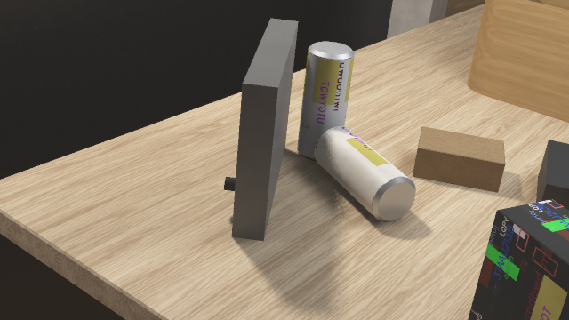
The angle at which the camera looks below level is 27°.
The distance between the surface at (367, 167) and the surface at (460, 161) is 13.7 cm.
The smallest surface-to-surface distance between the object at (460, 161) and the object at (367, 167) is 5.6 cm.
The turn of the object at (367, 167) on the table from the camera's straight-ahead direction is 29°.
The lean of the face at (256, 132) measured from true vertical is 0°.
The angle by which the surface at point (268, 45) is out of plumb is 90°.
